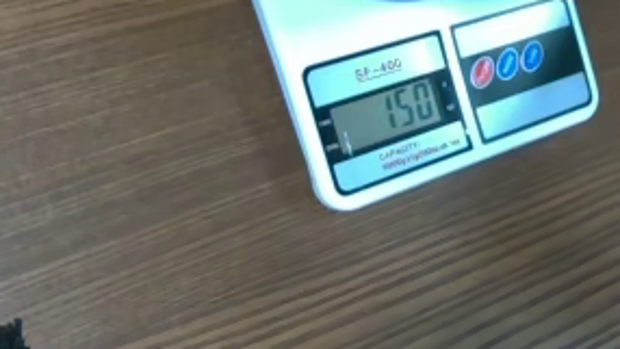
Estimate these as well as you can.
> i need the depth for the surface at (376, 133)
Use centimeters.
29.6 centimeters
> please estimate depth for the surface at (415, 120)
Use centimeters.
30.2 centimeters
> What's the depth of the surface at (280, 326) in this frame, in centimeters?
29.5 centimeters
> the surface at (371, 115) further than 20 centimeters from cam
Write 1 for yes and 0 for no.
1
